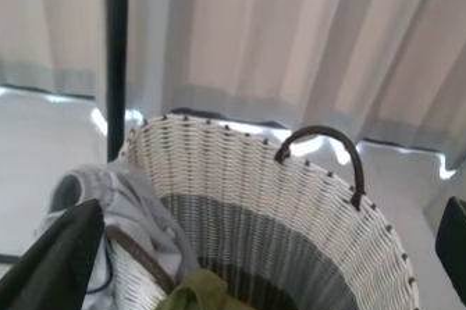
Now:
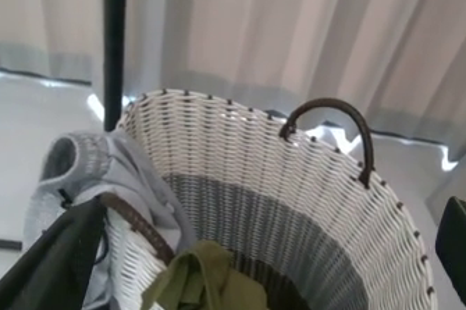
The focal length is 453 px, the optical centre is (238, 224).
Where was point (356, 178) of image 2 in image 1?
[348, 201]
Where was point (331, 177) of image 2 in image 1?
[325, 199]
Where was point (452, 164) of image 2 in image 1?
[450, 173]
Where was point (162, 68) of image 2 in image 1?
[163, 83]
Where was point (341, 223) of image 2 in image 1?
[335, 242]
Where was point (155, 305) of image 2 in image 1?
out of view
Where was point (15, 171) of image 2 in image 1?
[22, 187]
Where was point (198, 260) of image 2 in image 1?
[195, 293]
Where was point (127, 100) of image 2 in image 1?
[129, 116]
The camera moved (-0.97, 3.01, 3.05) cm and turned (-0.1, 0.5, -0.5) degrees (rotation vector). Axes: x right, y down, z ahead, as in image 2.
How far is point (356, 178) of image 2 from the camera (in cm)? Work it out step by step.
Same point in image 1: (348, 201)
Lens distortion: small
Corrected for the turn = (348, 201) rotated by (0.1, -0.5, 0.5) degrees = (344, 201)
Disparity in y = 201 - 178 = 23 px
Pixels from centre = 201 - 224 = -23 px
Depth = (focal length * move down - pixels from centre * move ahead) / disparity = (453 * 3.01 - (-23) * 3.05) / 23 = (1363.53 - (-70.15)) / 23 = 1433.68 / 23 = 62.3 cm
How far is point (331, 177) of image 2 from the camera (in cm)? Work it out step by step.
Same point in image 1: (325, 199)
Lens distortion: small
Corrected for the turn = (325, 199) rotated by (0.1, -0.5, 0.5) degrees = (321, 199)
Disparity in y = 199 - 177 = 22 px
Pixels from centre = 199 - 224 = -25 px
Depth = (focal length * move down - pixels from centre * move ahead) / disparity = (453 * 3.01 - (-25) * 3.05) / 22 = (1363.53 - (-76.25)) / 22 = 1439.78 / 22 = 65.4 cm
